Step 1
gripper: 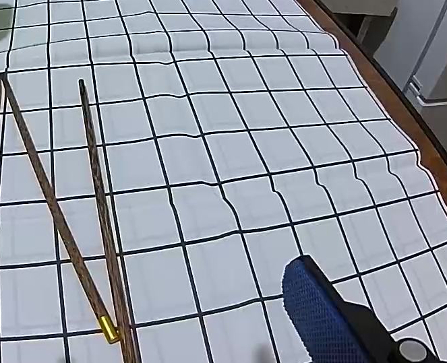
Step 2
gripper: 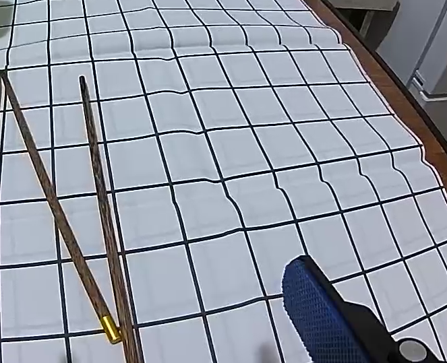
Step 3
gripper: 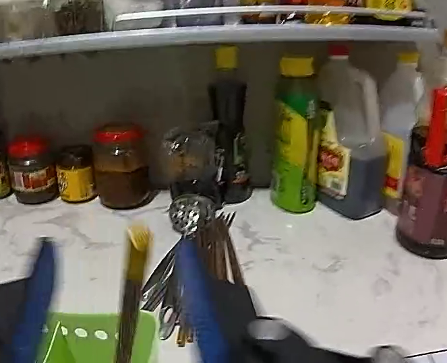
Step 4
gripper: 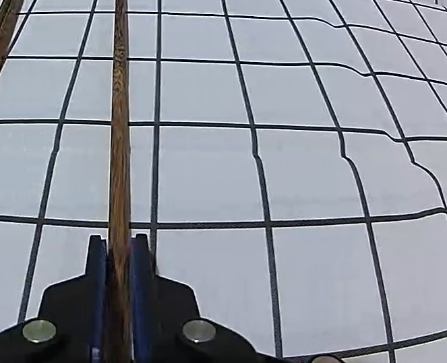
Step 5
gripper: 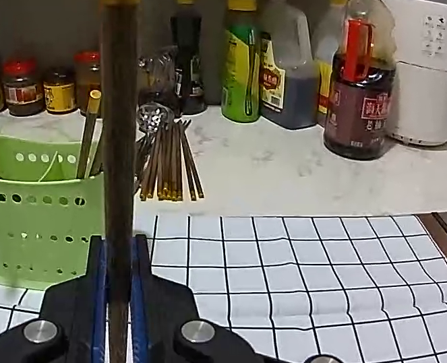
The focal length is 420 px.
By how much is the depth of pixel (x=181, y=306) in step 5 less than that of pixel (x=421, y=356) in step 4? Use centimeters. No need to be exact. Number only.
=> 3
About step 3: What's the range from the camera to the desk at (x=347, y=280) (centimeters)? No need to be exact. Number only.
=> 50
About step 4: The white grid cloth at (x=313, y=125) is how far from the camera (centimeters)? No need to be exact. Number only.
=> 18
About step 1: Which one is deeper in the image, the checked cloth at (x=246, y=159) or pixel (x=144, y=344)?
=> checked cloth at (x=246, y=159)
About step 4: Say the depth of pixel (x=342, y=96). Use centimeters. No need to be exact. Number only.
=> 20
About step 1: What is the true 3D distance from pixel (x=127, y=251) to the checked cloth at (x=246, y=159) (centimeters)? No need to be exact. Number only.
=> 12
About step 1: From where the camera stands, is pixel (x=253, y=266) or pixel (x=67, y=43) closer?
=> pixel (x=253, y=266)
